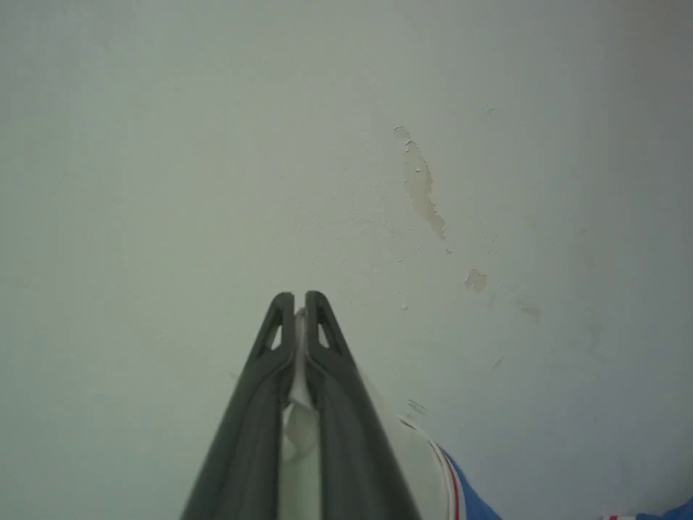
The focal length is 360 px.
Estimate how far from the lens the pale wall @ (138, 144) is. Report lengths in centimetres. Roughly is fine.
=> 22 centimetres
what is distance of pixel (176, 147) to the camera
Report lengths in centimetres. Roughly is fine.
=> 23 centimetres
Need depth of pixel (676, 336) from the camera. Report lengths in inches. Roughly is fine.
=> 11 inches
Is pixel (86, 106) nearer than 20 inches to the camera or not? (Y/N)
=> Y
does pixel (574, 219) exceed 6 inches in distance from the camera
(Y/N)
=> Y
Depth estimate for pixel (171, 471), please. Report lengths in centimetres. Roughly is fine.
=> 22 centimetres
